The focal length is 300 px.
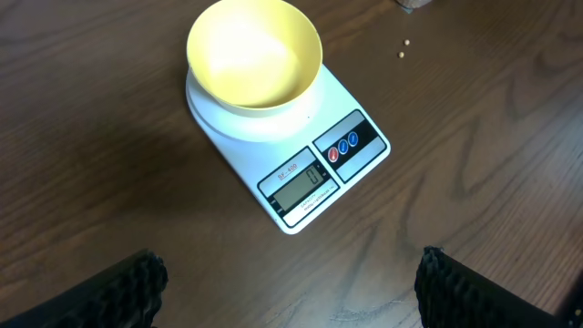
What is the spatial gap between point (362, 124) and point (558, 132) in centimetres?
27.3

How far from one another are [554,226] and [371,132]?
242 millimetres

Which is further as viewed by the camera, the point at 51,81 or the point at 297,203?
the point at 51,81

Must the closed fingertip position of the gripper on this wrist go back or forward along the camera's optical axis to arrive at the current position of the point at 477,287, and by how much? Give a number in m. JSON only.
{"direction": "back", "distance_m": 0.022}

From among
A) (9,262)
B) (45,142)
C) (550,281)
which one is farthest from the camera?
(550,281)

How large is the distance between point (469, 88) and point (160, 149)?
383 mm

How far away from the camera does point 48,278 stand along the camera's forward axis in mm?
260

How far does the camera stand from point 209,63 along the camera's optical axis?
28.7cm

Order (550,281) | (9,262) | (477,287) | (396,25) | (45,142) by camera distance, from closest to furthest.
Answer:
(477,287) < (9,262) < (45,142) < (550,281) < (396,25)

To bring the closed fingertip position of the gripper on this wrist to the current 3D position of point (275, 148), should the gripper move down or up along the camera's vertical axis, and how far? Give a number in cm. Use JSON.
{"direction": "up", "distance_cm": 5.0}

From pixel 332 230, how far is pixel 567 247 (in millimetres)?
275

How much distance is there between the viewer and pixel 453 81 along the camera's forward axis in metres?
0.381

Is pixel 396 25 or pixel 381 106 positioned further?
pixel 396 25

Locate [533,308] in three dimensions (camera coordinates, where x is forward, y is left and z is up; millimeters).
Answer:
(63, -51, -31)

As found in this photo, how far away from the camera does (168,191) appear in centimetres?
29.6

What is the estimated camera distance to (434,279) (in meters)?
0.094

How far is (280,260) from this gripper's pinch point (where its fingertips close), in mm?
204

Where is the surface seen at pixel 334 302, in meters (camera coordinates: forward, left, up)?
(0.284, -0.039, -0.134)

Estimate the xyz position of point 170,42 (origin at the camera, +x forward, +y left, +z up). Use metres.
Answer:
(0.346, 0.145, 0.144)

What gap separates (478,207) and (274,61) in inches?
10.94

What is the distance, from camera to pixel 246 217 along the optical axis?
0.297m

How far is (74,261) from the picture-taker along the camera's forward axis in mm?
267

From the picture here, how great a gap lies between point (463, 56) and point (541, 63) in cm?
11.9

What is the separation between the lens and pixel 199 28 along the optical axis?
0.862ft

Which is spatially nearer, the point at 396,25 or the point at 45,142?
the point at 45,142

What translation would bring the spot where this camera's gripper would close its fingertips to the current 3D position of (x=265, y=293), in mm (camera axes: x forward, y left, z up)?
(184, 26, -89)

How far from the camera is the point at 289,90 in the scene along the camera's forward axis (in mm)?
293
